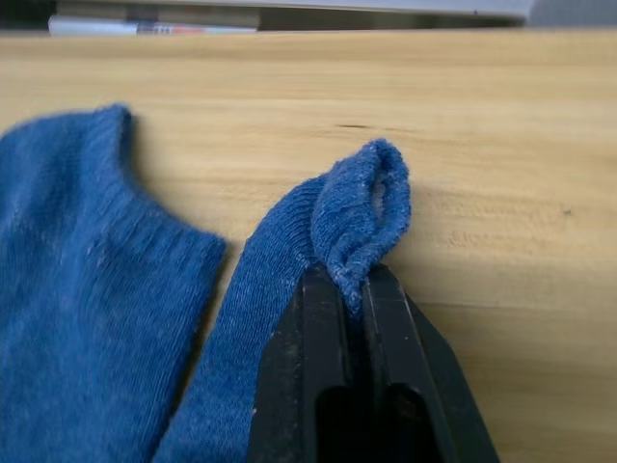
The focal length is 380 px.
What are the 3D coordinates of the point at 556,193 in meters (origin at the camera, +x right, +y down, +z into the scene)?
(0.073, -0.010, 0.109)

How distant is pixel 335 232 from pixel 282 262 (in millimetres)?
17

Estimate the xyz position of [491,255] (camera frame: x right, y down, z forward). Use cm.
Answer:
(5.0, 0.8, 10.3)

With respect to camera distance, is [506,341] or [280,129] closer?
[506,341]

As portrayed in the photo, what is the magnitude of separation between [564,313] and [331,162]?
76 millimetres

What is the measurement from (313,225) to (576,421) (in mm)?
77

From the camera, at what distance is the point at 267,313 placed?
97mm

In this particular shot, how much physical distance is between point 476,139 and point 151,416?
115 millimetres

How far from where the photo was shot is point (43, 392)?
0.096m

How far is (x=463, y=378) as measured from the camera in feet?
0.206

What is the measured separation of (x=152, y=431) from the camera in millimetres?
85

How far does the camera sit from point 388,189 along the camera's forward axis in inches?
4.00

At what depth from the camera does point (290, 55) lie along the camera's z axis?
5.23 inches

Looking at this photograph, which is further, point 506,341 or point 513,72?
point 513,72

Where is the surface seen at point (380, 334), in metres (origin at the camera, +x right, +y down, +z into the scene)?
(0.013, 0.019, 0.067)

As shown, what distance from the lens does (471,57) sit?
0.125m

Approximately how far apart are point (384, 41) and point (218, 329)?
110 mm

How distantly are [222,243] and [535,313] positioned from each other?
0.086 metres

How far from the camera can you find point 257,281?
3.98 inches

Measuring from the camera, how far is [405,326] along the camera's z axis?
0.068 meters

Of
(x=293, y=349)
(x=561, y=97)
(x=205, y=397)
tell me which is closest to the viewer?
(x=293, y=349)

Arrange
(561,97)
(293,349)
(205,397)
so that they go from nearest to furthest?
1. (293,349)
2. (205,397)
3. (561,97)
